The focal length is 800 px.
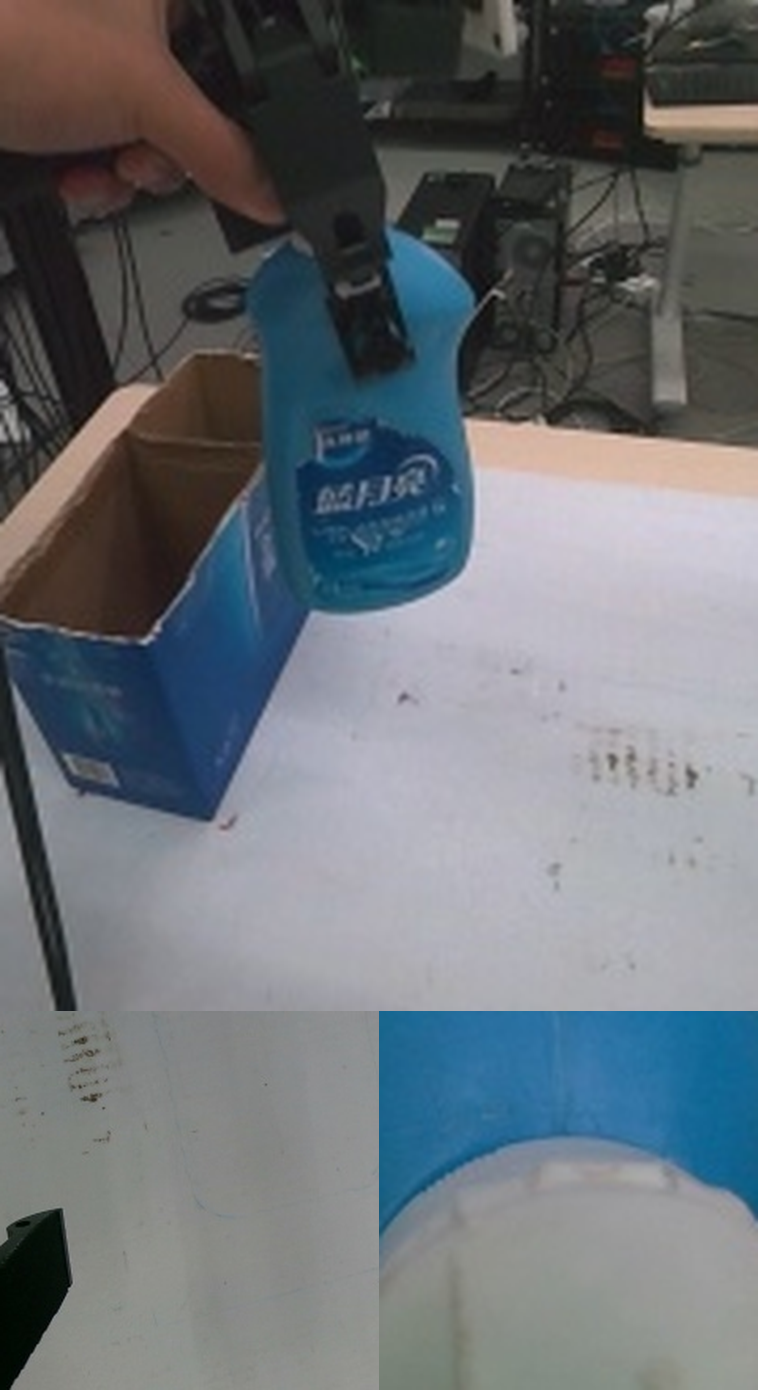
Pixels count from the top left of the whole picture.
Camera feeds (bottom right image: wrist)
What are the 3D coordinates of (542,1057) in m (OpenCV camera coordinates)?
(-0.003, -0.014, 0.079)

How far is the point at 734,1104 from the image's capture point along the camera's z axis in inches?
3.52

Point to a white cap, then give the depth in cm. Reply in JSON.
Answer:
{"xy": [597, 1381], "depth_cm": 5.5}

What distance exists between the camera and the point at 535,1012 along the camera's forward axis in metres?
0.080

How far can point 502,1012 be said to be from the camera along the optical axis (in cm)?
8.0

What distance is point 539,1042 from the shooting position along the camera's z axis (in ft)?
0.260

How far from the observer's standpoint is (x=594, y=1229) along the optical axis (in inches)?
2.37

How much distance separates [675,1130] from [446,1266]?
0.111 ft

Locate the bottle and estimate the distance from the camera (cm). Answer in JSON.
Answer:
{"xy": [524, 1049], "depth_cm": 7.9}

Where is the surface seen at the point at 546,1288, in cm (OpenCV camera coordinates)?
(-0.2, 0.6, 5.7)

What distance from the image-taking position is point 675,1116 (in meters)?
0.083

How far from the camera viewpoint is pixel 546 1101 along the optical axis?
78mm

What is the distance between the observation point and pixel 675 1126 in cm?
8.3
